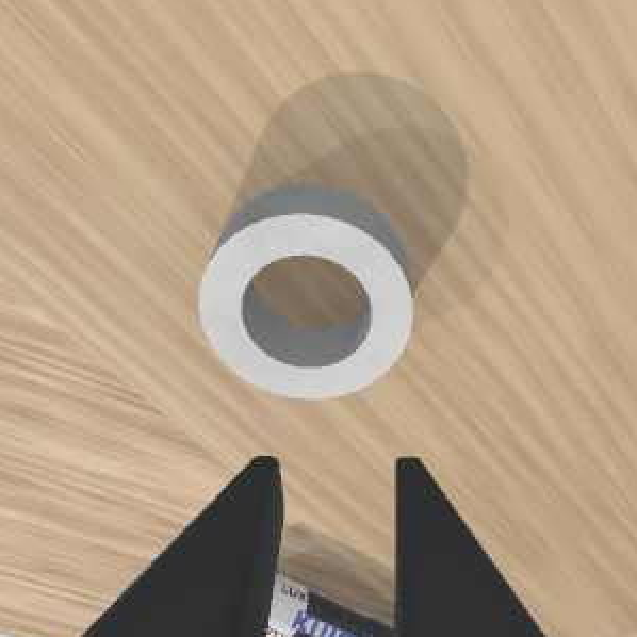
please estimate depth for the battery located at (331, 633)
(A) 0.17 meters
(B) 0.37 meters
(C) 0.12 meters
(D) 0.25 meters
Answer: (D) 0.25 meters
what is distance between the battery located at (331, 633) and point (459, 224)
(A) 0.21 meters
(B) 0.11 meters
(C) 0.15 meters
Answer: (C) 0.15 meters
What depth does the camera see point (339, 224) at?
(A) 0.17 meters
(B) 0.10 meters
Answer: (A) 0.17 meters
